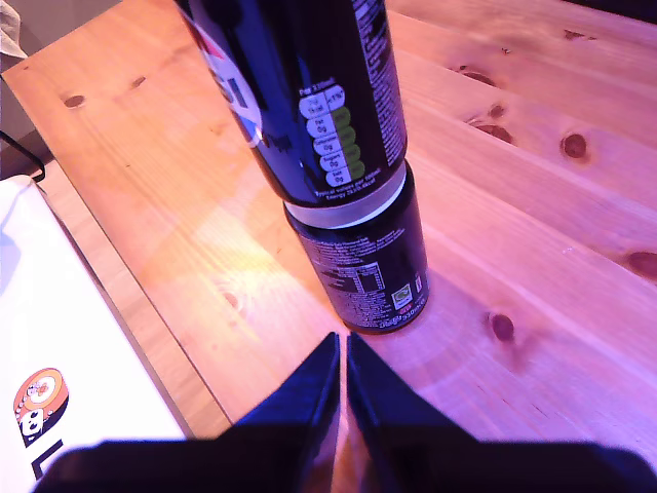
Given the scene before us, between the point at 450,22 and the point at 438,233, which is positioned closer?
the point at 438,233

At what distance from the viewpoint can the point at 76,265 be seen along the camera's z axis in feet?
1.26

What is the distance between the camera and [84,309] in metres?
0.35

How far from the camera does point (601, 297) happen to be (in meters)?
0.26

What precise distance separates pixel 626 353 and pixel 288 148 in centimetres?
20.7

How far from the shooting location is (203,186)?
410 millimetres

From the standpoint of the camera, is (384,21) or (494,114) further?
(494,114)

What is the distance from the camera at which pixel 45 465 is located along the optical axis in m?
0.28

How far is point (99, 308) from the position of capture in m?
0.35

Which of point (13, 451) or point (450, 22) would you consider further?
point (450, 22)

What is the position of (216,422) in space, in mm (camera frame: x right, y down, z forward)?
(-71, 103, 277)

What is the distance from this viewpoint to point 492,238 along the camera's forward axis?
30.4 centimetres

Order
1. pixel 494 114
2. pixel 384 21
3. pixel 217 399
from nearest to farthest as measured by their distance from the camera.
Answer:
1. pixel 384 21
2. pixel 217 399
3. pixel 494 114

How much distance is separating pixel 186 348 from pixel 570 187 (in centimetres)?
27.9

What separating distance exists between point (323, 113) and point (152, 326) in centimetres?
24.2

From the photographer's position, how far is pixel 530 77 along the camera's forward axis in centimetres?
38.6

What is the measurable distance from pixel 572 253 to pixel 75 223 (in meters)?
0.41

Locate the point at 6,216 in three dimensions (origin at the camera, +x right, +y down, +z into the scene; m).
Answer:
(-0.318, -0.032, 0.450)

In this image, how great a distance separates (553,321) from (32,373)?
346 mm

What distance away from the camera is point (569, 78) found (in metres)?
0.38

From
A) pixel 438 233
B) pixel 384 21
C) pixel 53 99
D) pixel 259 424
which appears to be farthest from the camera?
pixel 53 99

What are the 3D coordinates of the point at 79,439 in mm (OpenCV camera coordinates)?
(-158, 118, 289)

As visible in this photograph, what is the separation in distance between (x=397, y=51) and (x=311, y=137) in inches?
13.57
